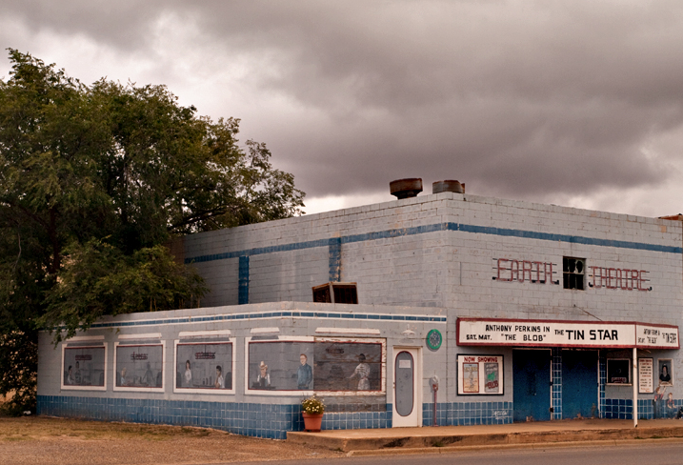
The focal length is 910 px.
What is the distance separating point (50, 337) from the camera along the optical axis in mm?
30088

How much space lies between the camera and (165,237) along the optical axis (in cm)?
3320

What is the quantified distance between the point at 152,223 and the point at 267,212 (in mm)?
12214

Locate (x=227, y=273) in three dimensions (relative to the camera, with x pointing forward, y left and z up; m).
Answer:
(33.68, 4.24, -1.54)

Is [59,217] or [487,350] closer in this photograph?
[487,350]

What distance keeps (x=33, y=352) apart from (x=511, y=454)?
19.8 m

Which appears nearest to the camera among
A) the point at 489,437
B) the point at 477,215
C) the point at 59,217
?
the point at 489,437

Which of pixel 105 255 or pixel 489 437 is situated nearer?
pixel 489 437

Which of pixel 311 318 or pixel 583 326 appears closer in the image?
pixel 311 318

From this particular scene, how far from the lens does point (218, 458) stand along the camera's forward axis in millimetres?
18123

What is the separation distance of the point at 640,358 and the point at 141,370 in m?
15.4

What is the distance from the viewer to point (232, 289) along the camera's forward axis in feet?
109

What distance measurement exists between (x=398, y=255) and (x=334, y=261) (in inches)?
113

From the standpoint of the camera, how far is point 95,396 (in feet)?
91.2

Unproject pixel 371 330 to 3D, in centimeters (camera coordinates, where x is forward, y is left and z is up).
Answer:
(2313, -75, -249)

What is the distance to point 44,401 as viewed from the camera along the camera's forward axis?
1185 inches

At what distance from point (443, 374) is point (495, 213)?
5.03m

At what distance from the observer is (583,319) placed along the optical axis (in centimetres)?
2776

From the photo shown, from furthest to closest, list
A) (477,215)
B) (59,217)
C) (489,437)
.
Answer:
(59,217)
(477,215)
(489,437)

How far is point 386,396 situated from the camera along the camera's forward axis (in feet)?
76.3

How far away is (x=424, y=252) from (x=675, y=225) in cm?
987

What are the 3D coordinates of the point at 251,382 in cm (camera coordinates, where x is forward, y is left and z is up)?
(2278, 227, -376)

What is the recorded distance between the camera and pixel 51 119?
29.6 m
